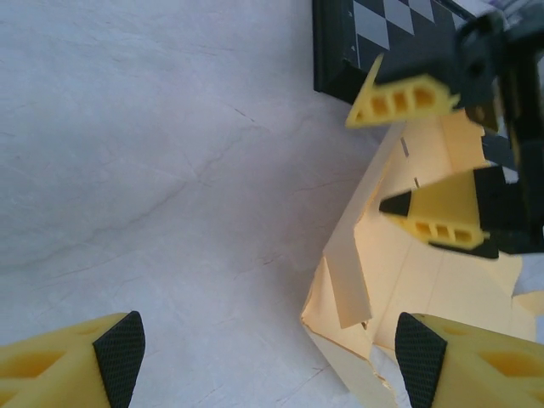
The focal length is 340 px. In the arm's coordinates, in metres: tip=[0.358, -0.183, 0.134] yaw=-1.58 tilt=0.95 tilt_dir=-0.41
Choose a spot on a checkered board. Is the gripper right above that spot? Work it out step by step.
Checkered board: pixel (384, 23)
Going straight down, the gripper lands at: (170, 338)
Gap right in the image: about 0.160 m
Gap up in the image: about 0.280 m
Image right, in the arm's axes = (cos(yaw), sin(yaw)) = (cos(-1.58), sin(-1.58)) = (-0.009, -1.000)
Image up, in the arm's axes = (-sin(yaw), cos(yaw)) = (1.000, -0.009)
Move = gap right * image right + gap up * image up = 0.160 * (-0.009, -1.000) + 0.280 * (1.000, -0.009) = (0.279, -0.163) m
Goal = tip + move = (0.358, -0.183) + (0.279, -0.163) = (0.637, -0.346) m
Length of the move = sqrt(0.279^2 + (-0.163)^2) = 0.323 m
Lined up (within 0.02 m)? 0.323 >= 0.02, so no
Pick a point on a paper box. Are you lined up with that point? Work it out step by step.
Paper box: pixel (376, 274)
Going straight down, the gripper lands at: (170, 338)
Gap right in the image: about 0.157 m
Gap up in the image: about 0.048 m
Image right, in the arm's axes = (cos(yaw), sin(yaw)) = (cos(-1.58), sin(-1.58)) = (-0.009, -1.000)
Image up, in the arm's axes = (-sin(yaw), cos(yaw)) = (1.000, -0.009)
Move = gap right * image right + gap up * image up = 0.157 * (-0.009, -1.000) + 0.048 * (1.000, -0.009) = (0.047, -0.157) m
Goal = tip + move = (0.358, -0.183) + (0.047, -0.157) = (0.405, -0.340) m
Length of the move = sqrt(0.047^2 + (-0.157)^2) = 0.164 m
Lined up (within 0.02 m)? 0.164 >= 0.02, so no
